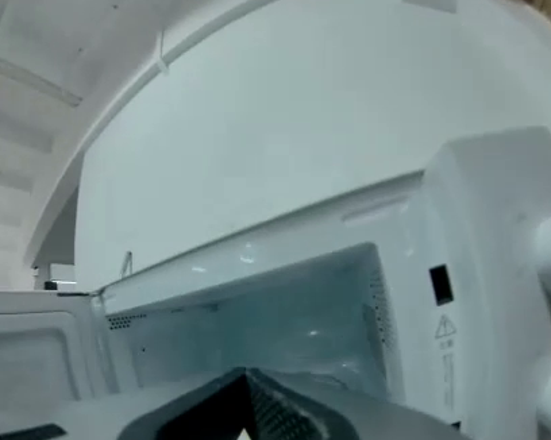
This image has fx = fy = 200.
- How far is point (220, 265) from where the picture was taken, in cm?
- About 13.8cm.
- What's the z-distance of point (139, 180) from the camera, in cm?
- Maybe 81.7cm.
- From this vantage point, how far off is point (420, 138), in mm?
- 448mm, roughly.
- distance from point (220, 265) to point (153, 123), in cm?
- They're about 109.7cm apart.
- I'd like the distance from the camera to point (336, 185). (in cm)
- Approximately 48.3cm.
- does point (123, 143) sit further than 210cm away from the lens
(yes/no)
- no
